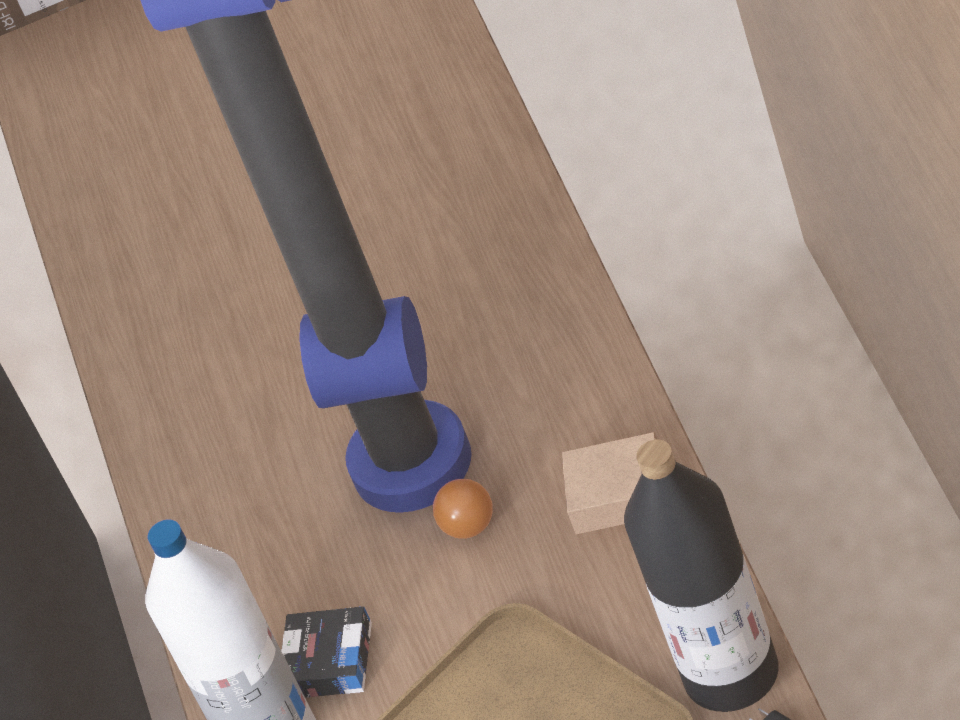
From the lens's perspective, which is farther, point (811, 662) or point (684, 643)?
point (811, 662)

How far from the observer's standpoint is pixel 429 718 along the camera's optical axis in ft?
10.407

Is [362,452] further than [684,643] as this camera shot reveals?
Yes

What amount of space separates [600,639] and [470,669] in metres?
0.123

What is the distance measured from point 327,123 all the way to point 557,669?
823 mm

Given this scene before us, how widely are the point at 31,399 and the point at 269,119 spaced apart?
1876mm

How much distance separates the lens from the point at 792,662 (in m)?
3.110

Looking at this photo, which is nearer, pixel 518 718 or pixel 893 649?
pixel 518 718

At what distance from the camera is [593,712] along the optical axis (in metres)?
3.128

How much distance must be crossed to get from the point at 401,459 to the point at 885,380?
4.017 feet

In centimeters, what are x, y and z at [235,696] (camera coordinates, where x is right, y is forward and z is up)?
(-21.7, 308.5, -29.9)

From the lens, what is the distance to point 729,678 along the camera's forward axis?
3057mm

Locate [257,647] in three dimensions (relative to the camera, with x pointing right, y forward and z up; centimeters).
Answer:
(-19.6, 306.8, -25.4)

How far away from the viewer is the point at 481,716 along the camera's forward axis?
10.360 feet

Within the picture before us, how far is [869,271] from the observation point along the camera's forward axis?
13.559 ft

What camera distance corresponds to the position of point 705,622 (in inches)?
118.00

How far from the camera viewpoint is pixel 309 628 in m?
3.248
